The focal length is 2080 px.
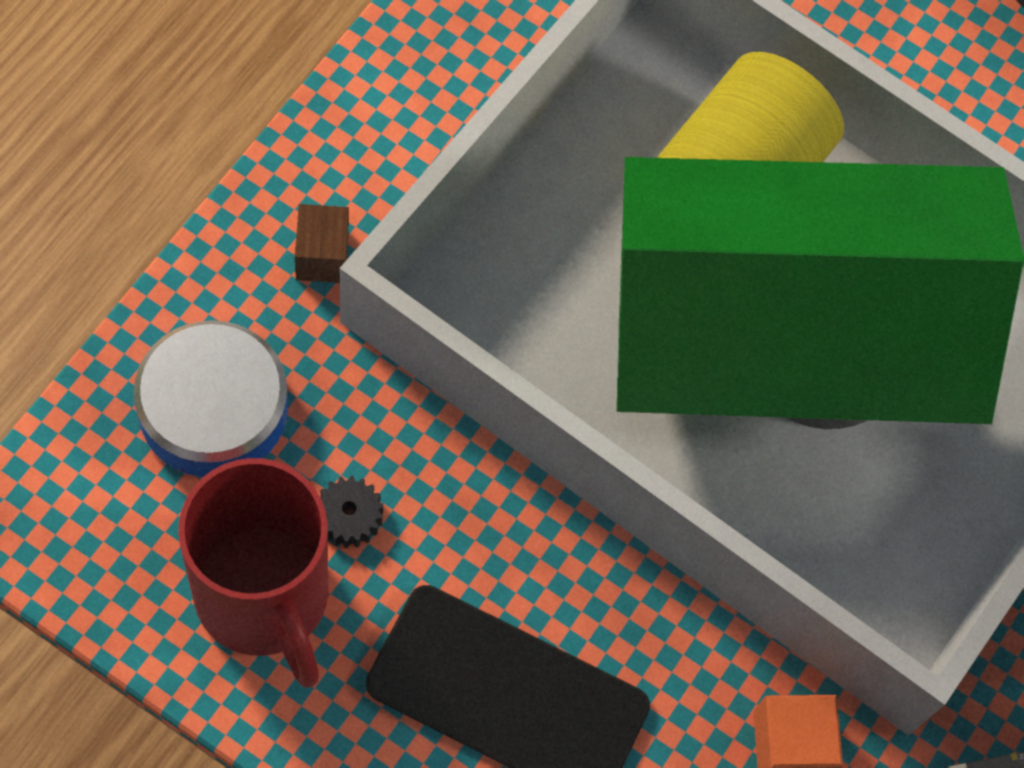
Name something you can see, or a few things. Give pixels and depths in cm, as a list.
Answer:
- block (321, 242): 119.8 cm
- can (210, 396): 115.5 cm

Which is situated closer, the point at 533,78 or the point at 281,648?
the point at 281,648

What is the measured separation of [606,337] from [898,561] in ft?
0.696

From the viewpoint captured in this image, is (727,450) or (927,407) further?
(727,450)

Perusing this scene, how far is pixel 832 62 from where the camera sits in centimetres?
122.9

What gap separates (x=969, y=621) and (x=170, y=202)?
1057mm

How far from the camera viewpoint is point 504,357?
1212 millimetres

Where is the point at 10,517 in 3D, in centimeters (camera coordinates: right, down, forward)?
(-27.9, 7.4, 115.7)

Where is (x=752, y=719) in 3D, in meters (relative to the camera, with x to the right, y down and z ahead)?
(0.133, 0.185, 1.147)

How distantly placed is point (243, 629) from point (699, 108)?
40.0 cm

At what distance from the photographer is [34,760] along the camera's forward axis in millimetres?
1765

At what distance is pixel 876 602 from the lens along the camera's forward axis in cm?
117.4

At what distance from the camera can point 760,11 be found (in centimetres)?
123.5

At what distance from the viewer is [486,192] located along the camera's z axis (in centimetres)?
125.2

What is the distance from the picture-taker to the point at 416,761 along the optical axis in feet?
3.687

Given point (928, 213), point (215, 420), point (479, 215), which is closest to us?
point (928, 213)

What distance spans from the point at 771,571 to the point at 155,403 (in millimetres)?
350

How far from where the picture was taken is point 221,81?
2.022m
